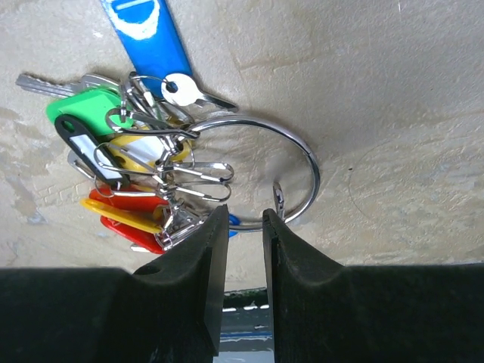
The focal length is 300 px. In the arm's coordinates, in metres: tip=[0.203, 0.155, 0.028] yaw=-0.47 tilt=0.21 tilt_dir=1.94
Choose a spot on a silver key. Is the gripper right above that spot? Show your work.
Silver key: pixel (29, 83)
Where the gripper would land: (251, 187)
Offset right in the image ≈ -0.102 m
Offset up in the image ≈ 0.057 m
Image right, in the arm's axes = (cos(yaw), sin(yaw)) = (cos(-0.47), sin(-0.47)) = (0.892, -0.453)
Image up, in the arm's axes = (-sin(yaw), cos(yaw)) = (0.453, 0.892)
Move = offset right · image right + offset up · image up = -0.102 · (0.892, -0.453) + 0.057 · (0.453, 0.892) = (-0.065, 0.097) m
New position = tip + move = (0.203, 0.155) + (-0.065, 0.097) = (0.138, 0.252) m
Length of the move = √((-0.065)² + 0.097²) = 0.117 m
Lined up (within 0.02 m)? 0.117 ≥ 0.02, so no
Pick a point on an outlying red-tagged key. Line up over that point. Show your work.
Outlying red-tagged key: pixel (145, 240)
Where the gripper would land: (251, 187)
Offset right in the image ≈ -0.064 m
Offset up in the image ≈ -0.037 m
Image right, in the arm's axes = (cos(yaw), sin(yaw)) = (cos(-0.47), sin(-0.47)) = (0.892, -0.453)
Image up, in the arm's axes = (-sin(yaw), cos(yaw)) = (0.453, 0.892)
Move = offset right · image right + offset up · image up = -0.064 · (0.892, -0.453) + (-0.037) · (0.453, 0.892) = (-0.074, -0.004) m
New position = tip + move = (0.203, 0.155) + (-0.074, -0.004) = (0.129, 0.151) m
Length of the move = √((-0.074)² + (-0.004)²) = 0.074 m
Already lined up (within 0.02 m)? 0.074 ≥ 0.02, so no
